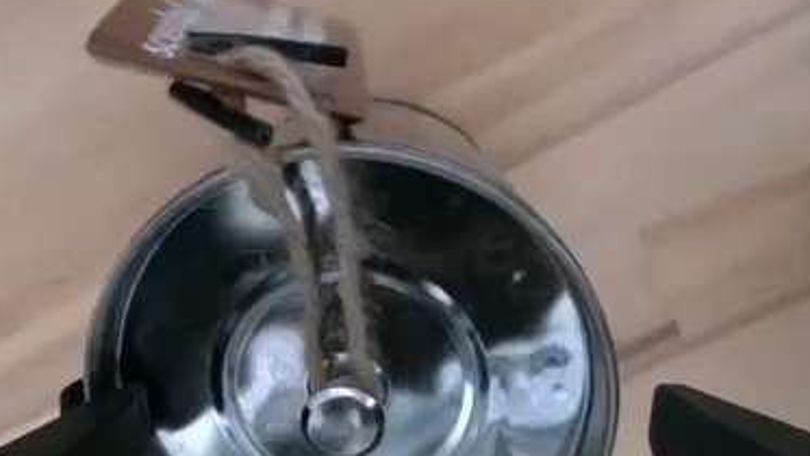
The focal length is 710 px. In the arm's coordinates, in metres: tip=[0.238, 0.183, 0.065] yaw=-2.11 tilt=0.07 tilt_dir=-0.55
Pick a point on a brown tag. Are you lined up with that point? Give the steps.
Brown tag: pixel (181, 1)
Spot straight below the gripper: (409, 422)
Offset right in the picture ≈ -0.035 m
Offset up in the picture ≈ 0.063 m
Picture right, in the arm's axes = (cos(yaw), sin(yaw)) = (cos(-2.11), sin(-2.11)) = (-0.513, -0.858)
Picture up, in the arm's axes = (-sin(yaw), cos(yaw)) = (0.858, -0.513)
Move = offset right × picture right + offset up × picture up = -0.035 × (-0.513, -0.858) + 0.063 × (0.858, -0.513) = (0.072, -0.002) m
New position = tip + move = (0.238, 0.183) + (0.072, -0.002) = (0.310, 0.181) m
Length of the move = √(0.072² + (-0.002)²) = 0.072 m
Lined up (within 0.02 m)? 0.072 ≥ 0.02, so no
